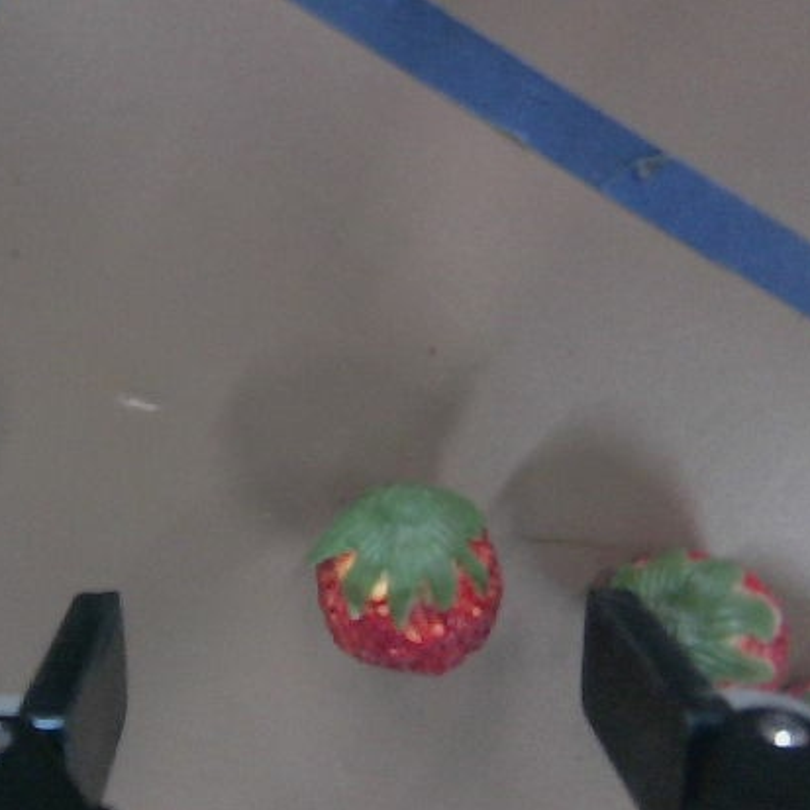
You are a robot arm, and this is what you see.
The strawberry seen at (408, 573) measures 30 mm across.
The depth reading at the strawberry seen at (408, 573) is 146 mm.
